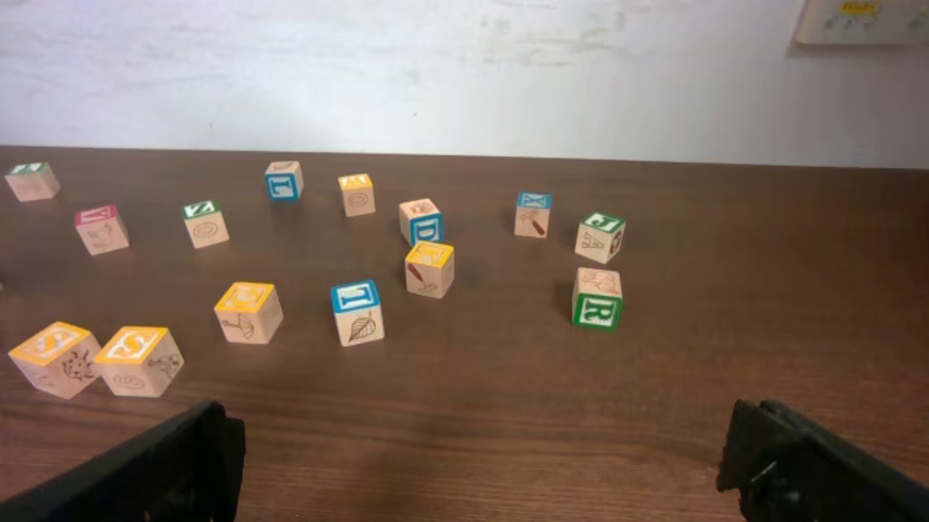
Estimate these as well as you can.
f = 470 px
Facing the camera, which way do I nudge the block at (52, 357) so it gets nearer the blue-faced cube at (282, 174), my right or left?
A) left
B) right
A
Which way, right or left in the camera's view, would the block at (52, 357) move if kicked on the side turned toward the blue-faced cube at (282, 174)?
A) right
B) left
B
